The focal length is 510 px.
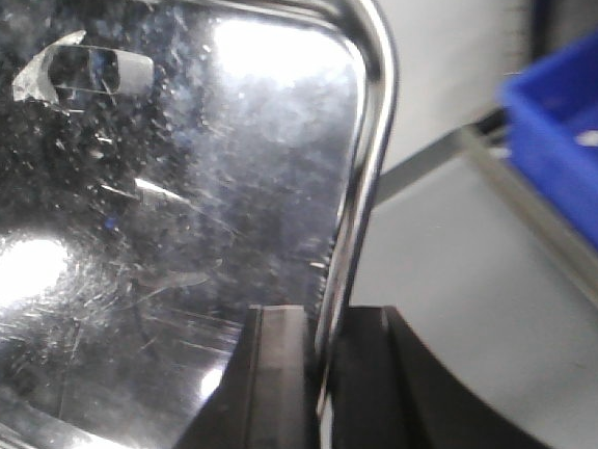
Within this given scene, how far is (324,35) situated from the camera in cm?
14.3

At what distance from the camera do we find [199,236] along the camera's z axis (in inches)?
6.28

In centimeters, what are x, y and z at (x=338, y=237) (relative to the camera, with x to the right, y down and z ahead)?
(1.0, 0.3, 13.3)

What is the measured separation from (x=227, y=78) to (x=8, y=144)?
0.079m

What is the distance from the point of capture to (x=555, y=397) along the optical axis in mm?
930

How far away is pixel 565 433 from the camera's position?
923 millimetres

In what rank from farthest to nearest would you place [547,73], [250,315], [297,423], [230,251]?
[547,73]
[230,251]
[250,315]
[297,423]

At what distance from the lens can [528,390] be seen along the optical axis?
0.938 meters

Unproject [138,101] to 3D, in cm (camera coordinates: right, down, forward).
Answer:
(-5.0, -3.9, 16.3)

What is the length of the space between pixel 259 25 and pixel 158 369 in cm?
10.8

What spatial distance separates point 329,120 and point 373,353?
0.071 meters

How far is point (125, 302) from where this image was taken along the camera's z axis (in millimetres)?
166

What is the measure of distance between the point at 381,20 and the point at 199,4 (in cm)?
5.9

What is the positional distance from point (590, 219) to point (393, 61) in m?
0.893

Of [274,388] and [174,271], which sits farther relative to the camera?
[174,271]

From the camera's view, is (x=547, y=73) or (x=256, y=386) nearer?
(x=256, y=386)

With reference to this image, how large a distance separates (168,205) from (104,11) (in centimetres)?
6.4

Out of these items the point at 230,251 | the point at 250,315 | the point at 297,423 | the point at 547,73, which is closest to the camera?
the point at 297,423

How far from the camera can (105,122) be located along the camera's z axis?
16.7 centimetres

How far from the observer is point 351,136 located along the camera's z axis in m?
0.138

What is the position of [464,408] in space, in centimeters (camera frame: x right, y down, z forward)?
(2.3, 2.5, 7.3)

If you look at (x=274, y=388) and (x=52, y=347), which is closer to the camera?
(x=274, y=388)

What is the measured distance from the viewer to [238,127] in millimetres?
153
